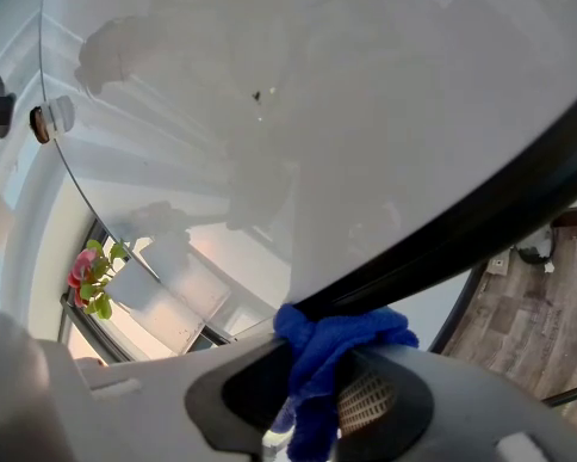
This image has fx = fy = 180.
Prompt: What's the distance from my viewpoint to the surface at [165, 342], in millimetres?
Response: 209mm.

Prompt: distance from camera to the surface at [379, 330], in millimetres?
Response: 77mm.

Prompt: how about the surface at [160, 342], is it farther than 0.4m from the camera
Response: No.

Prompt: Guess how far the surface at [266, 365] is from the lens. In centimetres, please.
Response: 7.0cm.

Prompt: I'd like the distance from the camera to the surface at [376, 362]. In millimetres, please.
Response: 60mm.

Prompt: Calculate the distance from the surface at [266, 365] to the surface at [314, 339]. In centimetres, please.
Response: 2.8cm.

